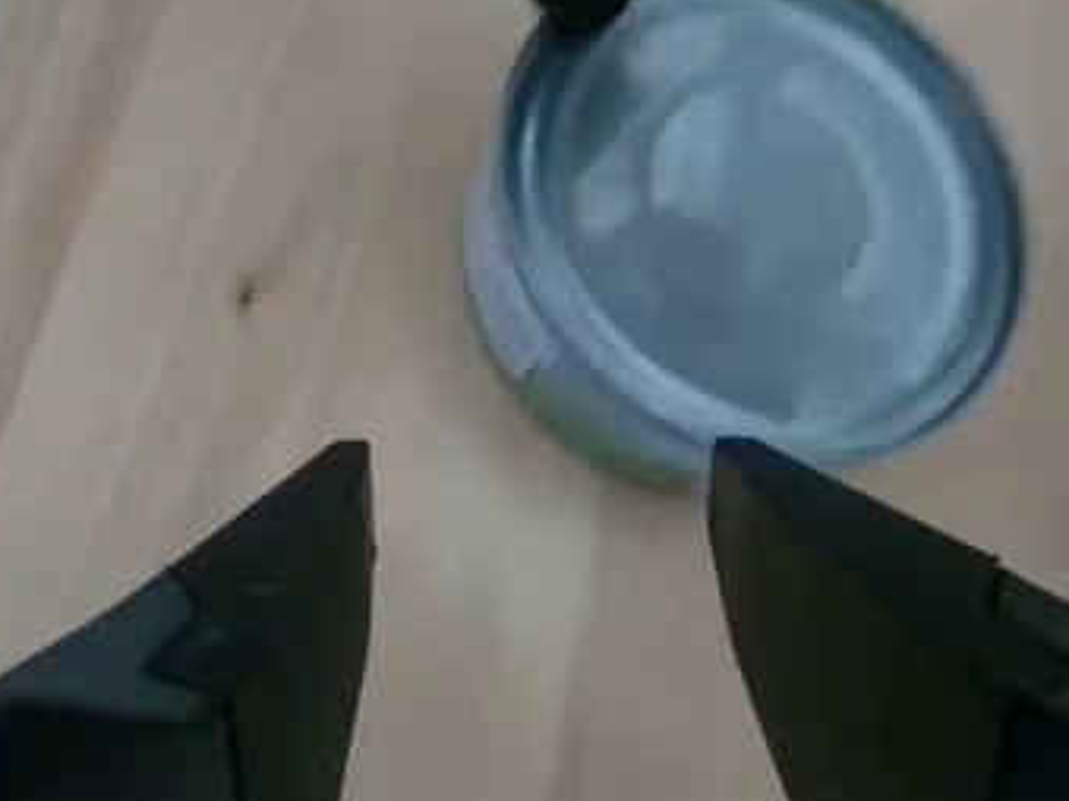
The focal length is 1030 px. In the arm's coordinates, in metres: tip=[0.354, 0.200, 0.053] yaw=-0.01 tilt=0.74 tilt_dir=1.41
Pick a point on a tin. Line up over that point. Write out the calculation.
Tin: at (755, 206)
Where the gripper would land: (451, 580)
Offset right in the image ≈ 0.042 m
Offset up in the image ≈ 0.053 m
Image right, in the arm's axes = (cos(yaw), sin(yaw)) = (cos(-0.01), sin(-0.01)) = (1.000, -0.010)
Image up, in the arm's axes = (-sin(yaw), cos(yaw)) = (0.010, 1.000)
Move = offset right × image right + offset up × image up = 0.042 × (1.000, -0.010) + 0.053 × (0.010, 1.000) = (0.043, 0.053) m
Target = tip + move = (0.354, 0.200) + (0.043, 0.053) = (0.397, 0.253) m
Distance to move = √(0.043² + 0.053²) = 0.068 m
Lined up before moving (within 0.02 m)? 0.068 ≥ 0.02, so no
